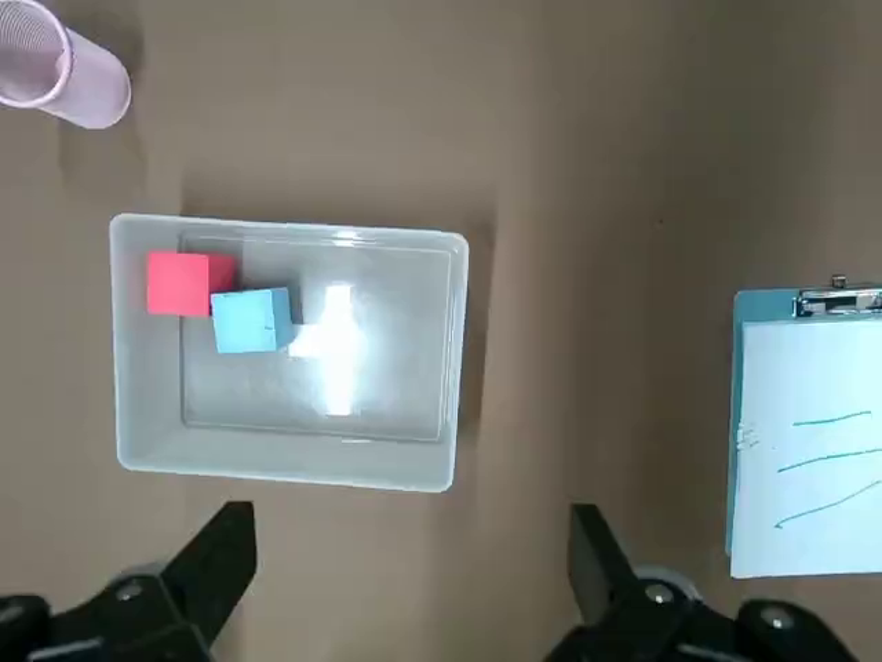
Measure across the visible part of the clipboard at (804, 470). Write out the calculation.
Physical size ≈ 33.3 cm
Opposite edges: (804, 288), (804, 575)
Size in the image = 575 - 288 = 287 px
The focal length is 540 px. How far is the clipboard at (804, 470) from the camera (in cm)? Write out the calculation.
Distance = focal length × physical size / size in the image = 540 × 33.3 / 287 = 62.7 cm
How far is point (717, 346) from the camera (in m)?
0.579
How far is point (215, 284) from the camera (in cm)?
53.0
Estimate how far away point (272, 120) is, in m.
0.553
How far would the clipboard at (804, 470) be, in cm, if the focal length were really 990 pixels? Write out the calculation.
Distance = focal length × physical size / size in the image = 990 × 33.3 / 287 = 114.9 cm
